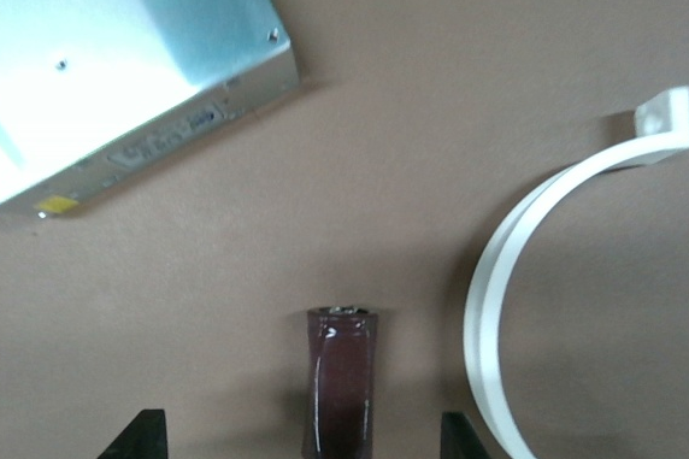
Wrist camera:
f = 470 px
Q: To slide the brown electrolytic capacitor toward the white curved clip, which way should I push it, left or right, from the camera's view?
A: right
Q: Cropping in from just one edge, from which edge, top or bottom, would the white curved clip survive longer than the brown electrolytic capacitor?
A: bottom
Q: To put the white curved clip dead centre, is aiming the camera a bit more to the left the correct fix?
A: no
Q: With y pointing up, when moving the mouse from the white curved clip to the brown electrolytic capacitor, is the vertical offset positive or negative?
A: negative
